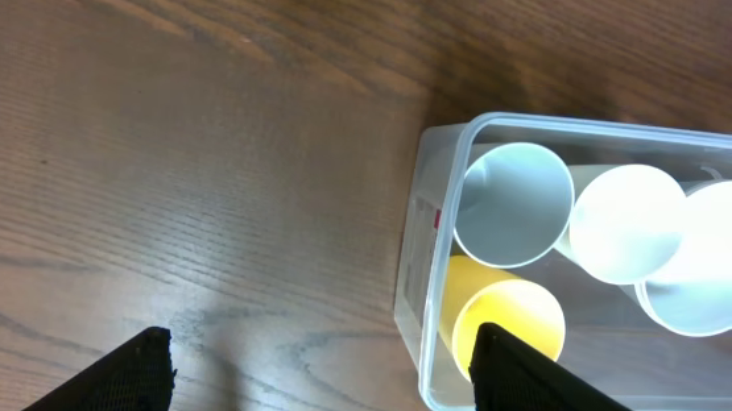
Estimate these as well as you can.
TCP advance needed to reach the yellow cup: 15 cm
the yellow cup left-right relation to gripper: right
